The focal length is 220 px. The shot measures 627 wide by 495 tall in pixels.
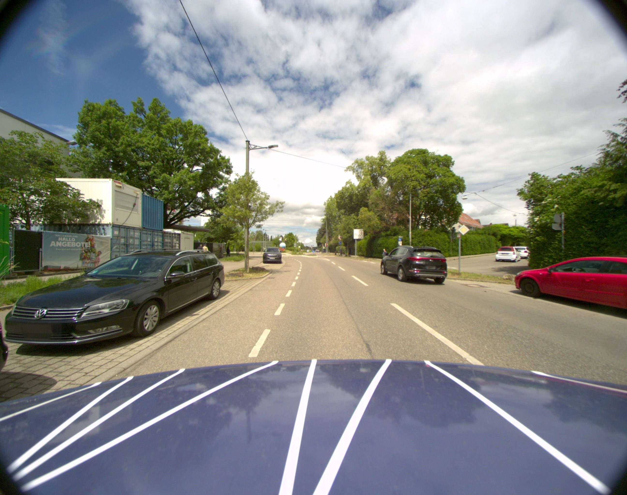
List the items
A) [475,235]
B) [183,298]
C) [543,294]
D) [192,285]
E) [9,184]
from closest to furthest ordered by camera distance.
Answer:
1. [183,298]
2. [192,285]
3. [543,294]
4. [9,184]
5. [475,235]

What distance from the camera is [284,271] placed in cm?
1578

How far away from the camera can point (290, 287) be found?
9.39m

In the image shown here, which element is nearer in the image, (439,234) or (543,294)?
(543,294)

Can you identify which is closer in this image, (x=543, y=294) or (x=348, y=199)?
(x=543, y=294)

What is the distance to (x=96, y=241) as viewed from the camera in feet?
41.6

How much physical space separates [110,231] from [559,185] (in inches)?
1011

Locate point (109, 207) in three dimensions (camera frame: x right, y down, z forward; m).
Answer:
(-12.68, -2.65, 13.61)

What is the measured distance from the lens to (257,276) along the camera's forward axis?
40.6ft

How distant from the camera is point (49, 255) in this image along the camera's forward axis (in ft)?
34.0

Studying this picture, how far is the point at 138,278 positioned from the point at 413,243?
28.8m

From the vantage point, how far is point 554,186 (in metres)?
11.4

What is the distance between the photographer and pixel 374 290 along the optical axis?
8500mm

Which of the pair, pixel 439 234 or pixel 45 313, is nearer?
pixel 45 313

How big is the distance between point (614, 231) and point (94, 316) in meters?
15.4

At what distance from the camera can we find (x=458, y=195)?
93.5 feet

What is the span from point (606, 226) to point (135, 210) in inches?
986

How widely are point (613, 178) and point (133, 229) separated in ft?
84.5

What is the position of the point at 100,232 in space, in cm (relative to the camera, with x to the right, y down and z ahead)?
(-1328, -111, 1363)

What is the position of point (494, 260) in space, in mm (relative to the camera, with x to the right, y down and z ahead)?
(20965, 1208, 25678)

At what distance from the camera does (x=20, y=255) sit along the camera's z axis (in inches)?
369

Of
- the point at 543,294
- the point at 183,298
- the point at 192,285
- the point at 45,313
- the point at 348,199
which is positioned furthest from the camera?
the point at 348,199

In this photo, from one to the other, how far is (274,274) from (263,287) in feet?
14.5
